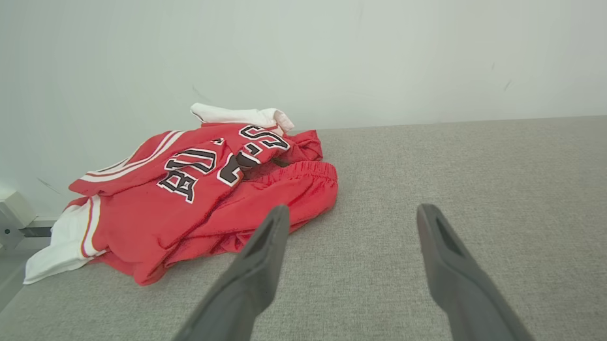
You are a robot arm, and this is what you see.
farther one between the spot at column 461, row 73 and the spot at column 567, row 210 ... spot at column 461, row 73
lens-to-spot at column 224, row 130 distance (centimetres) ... 39
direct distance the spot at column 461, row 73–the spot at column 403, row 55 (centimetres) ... 11
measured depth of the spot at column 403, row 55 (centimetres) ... 57
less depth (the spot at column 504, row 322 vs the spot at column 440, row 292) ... spot at column 504, row 322
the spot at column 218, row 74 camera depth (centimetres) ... 65
